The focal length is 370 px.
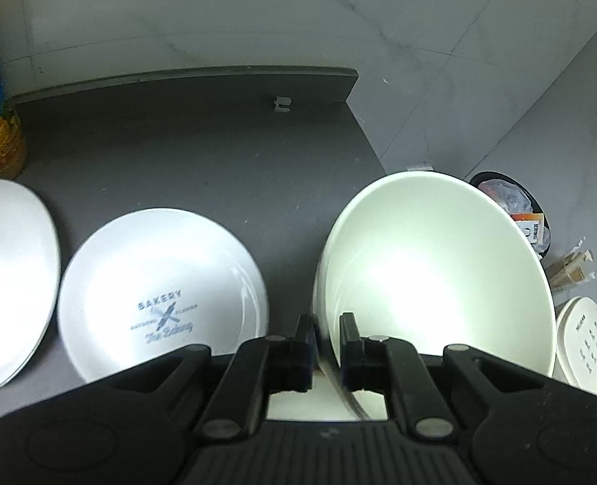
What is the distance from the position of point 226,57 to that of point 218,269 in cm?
24.2

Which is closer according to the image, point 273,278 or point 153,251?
point 153,251

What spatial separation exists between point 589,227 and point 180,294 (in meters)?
0.81

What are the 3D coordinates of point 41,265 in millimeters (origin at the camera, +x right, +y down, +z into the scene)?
(-215, 21, 250)

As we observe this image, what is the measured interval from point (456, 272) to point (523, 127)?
2.450 ft

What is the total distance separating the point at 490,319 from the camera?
0.644 feet

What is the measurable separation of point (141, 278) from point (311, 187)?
202mm

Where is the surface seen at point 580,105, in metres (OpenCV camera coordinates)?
(0.604, -0.295, 0.576)

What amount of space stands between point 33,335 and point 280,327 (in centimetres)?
21.0

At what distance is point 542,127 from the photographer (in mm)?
681

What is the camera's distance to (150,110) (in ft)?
1.25

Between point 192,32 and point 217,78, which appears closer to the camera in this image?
point 192,32

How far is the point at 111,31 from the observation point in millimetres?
286

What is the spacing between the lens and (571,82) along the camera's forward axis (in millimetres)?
578

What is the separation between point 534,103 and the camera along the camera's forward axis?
0.68m

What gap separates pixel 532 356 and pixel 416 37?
0.43 meters

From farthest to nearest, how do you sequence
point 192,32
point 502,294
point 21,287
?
point 192,32 → point 21,287 → point 502,294

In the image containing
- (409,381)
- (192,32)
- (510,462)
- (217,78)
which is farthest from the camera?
(217,78)

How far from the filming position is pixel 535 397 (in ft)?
0.20

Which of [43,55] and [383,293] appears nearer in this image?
[383,293]

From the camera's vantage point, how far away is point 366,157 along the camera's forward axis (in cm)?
44.4

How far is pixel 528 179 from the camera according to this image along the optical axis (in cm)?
75.2

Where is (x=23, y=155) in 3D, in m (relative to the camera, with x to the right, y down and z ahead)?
(-0.294, -0.089, 0.299)
